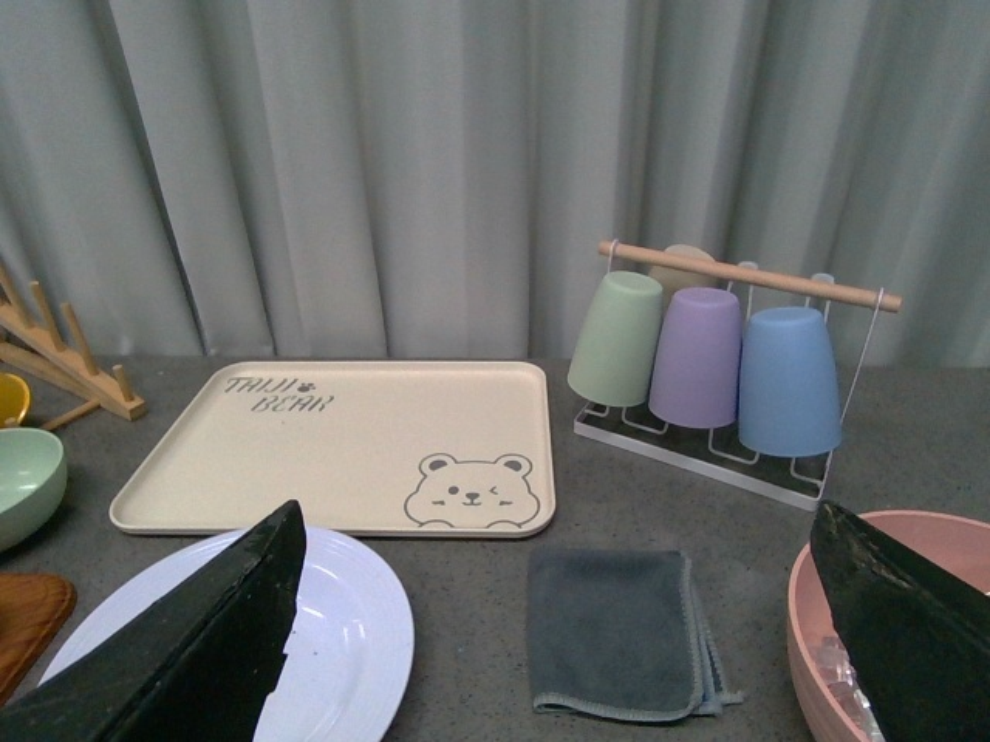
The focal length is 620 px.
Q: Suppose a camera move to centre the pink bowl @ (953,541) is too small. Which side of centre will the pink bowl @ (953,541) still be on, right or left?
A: Right.
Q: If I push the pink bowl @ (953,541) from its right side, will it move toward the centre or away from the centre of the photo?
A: Toward the centre.
